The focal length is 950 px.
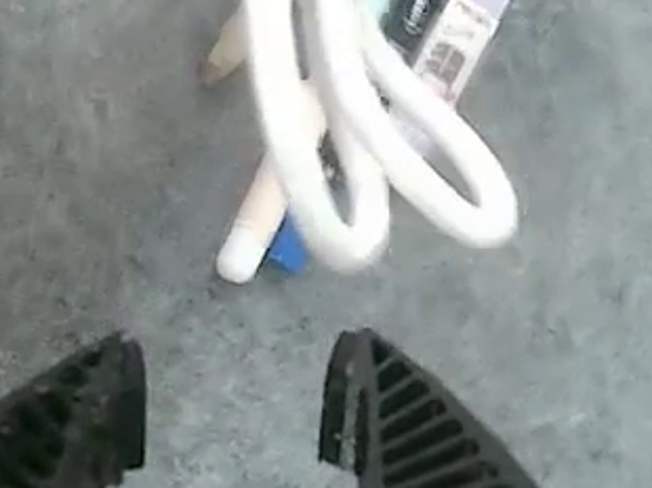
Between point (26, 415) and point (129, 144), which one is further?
point (129, 144)

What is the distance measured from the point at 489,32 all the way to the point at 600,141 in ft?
0.182

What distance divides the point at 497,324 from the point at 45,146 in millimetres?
143

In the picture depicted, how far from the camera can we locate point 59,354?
0.825 ft

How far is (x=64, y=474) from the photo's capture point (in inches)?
4.16

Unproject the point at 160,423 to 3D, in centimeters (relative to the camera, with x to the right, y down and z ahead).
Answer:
(-4.5, 4.9, 25.9)

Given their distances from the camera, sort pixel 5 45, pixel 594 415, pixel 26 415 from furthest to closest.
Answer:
pixel 594 415 > pixel 5 45 > pixel 26 415

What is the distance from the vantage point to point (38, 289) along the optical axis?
0.824ft

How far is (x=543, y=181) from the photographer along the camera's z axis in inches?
12.00

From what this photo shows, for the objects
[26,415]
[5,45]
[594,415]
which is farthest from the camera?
[594,415]

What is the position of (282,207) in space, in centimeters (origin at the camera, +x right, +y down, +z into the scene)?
(-1.2, -1.0, 27.0)

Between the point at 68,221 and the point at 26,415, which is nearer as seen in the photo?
the point at 26,415

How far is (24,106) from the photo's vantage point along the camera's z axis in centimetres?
25.4

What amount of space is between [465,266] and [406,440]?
0.608 ft

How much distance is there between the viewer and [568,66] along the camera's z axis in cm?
31.1

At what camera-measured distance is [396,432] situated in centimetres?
11.5

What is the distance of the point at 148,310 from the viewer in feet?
0.855

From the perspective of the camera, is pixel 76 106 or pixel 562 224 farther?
pixel 562 224

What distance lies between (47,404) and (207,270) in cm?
15.1

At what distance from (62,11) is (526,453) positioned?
187 mm

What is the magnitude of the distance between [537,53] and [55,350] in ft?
0.568

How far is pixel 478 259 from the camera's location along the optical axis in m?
0.295

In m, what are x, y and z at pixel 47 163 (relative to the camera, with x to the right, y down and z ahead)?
(-0.076, -0.022, 0.255)
